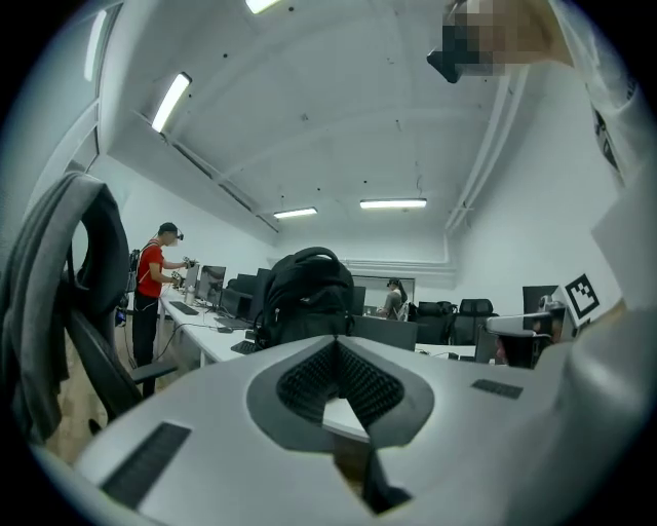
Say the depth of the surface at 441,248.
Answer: 10.7 ft
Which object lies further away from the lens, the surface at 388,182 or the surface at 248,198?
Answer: The surface at 248,198
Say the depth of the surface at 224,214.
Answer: 10.8 ft
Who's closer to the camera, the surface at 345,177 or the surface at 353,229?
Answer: The surface at 345,177
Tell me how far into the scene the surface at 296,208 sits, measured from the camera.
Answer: 13.1 ft
